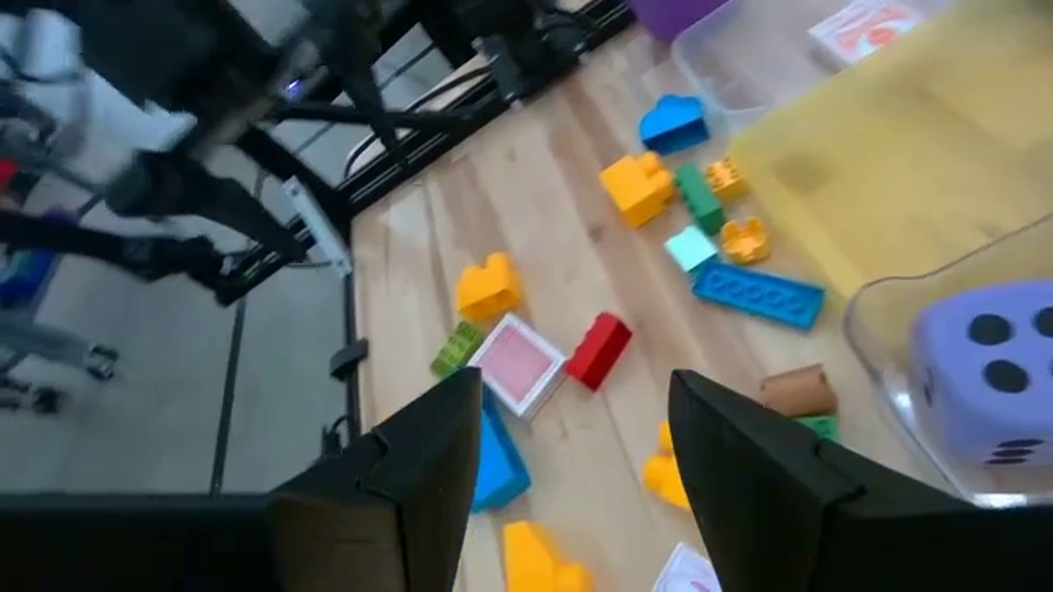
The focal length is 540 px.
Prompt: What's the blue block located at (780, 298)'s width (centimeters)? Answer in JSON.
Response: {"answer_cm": 3.4}

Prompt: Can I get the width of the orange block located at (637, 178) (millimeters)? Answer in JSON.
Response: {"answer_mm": 56}

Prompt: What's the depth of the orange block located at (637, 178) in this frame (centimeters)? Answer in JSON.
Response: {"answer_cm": 51.8}

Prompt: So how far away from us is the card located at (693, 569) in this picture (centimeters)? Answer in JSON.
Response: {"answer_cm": 34.8}

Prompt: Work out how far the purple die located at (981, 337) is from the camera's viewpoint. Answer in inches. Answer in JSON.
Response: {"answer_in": 10.8}

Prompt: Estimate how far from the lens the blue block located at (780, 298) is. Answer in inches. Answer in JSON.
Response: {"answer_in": 16.1}

